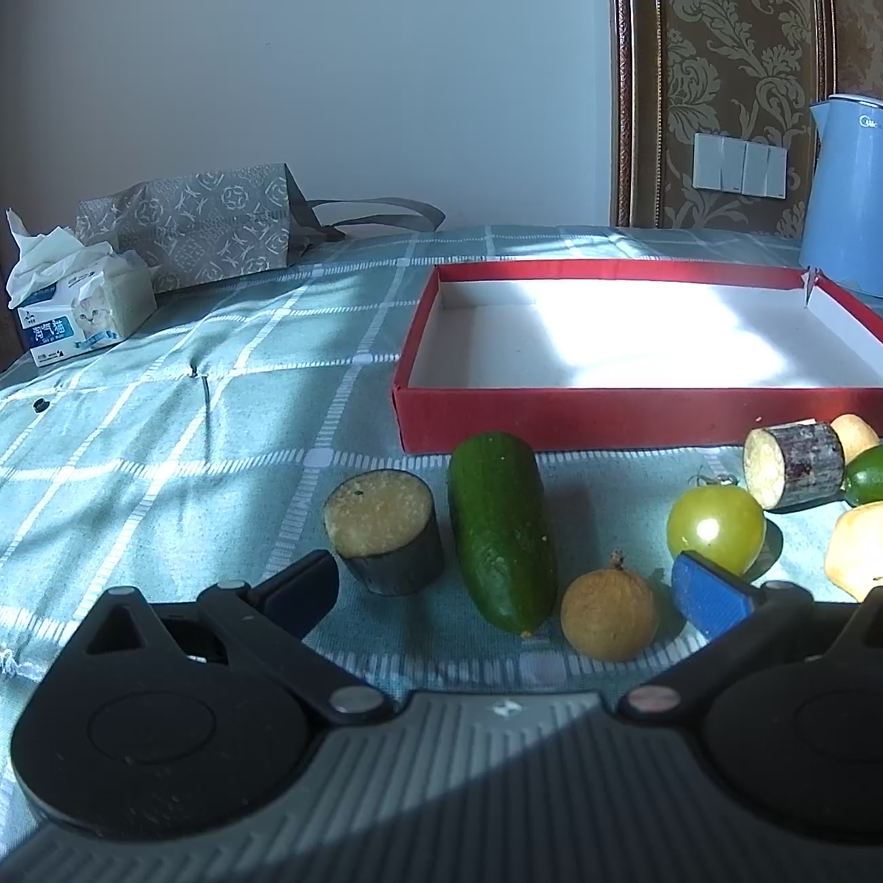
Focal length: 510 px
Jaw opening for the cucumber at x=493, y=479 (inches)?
1.1 inches
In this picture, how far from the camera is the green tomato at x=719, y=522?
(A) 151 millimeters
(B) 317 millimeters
(A)
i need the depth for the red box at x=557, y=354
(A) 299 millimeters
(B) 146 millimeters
(A)
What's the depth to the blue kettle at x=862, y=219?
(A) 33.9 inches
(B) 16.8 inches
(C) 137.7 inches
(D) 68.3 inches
(B)
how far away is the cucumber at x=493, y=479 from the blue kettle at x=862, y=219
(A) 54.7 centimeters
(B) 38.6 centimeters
(A)
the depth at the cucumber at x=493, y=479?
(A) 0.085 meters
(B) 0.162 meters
(B)
